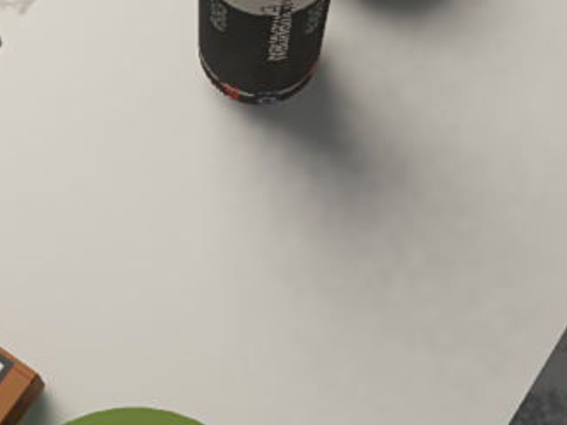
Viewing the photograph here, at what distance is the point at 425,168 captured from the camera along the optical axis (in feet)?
2.065

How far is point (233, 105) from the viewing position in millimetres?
633

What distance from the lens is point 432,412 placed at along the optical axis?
598mm

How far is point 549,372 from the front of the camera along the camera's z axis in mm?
801

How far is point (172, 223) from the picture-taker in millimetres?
616

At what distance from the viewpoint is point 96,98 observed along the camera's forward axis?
0.630 m

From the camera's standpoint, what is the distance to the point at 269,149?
2.060ft

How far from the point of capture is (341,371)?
0.601 meters

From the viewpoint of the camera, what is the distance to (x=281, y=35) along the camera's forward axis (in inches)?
22.06
